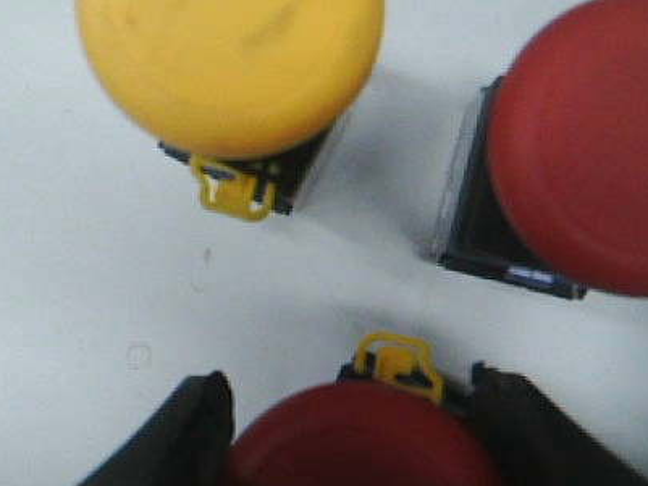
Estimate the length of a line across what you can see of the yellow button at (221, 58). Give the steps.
True span ~ 3.6 cm
Edges: (88, 58), (377, 58)
Apparent span = 377 - 88 = 289 px
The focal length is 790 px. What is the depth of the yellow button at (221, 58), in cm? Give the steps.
Distance from the camera = focal length * true span / apparent span = 790 * 3.6 / 289 = 9.8 cm
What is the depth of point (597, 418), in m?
0.172
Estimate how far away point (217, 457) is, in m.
0.099
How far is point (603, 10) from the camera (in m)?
0.099
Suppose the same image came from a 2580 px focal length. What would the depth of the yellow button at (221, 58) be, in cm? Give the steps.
Distance from the camera = focal length * true span / apparent span = 2580 * 3.6 / 289 = 32.1 cm
